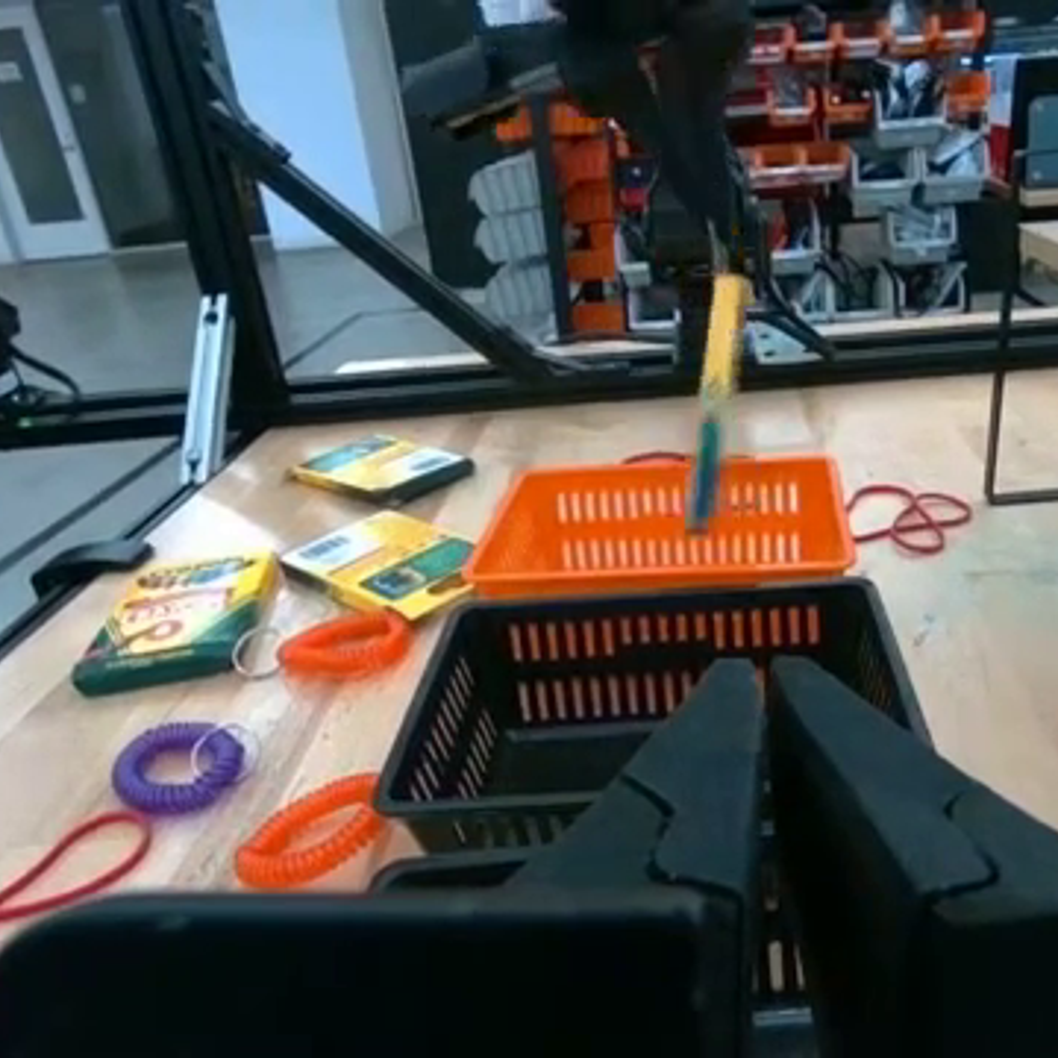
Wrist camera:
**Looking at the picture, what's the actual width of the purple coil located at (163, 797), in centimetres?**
5.1 cm

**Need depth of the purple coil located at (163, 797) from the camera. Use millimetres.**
349 mm

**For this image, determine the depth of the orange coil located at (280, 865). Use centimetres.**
30.9 cm

